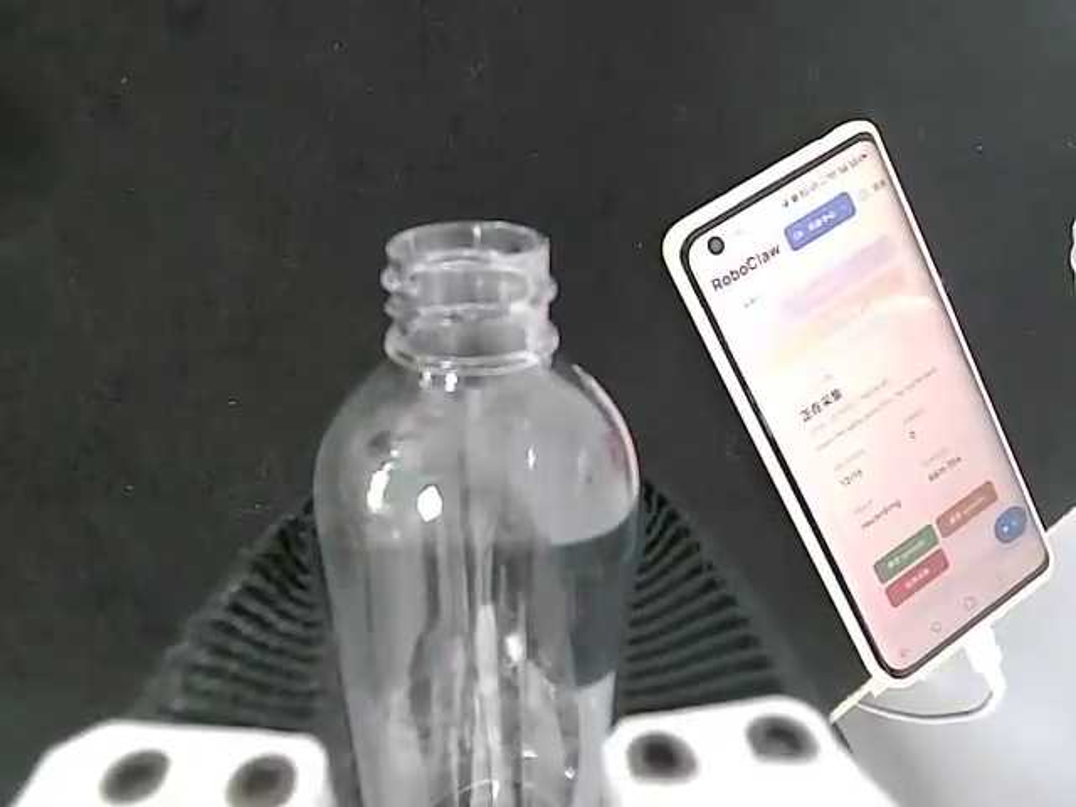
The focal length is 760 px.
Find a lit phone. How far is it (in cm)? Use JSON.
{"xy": [858, 406], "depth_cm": 22.1}
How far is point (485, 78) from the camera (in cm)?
19.6
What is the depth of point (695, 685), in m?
0.089
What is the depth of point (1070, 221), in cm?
23.7
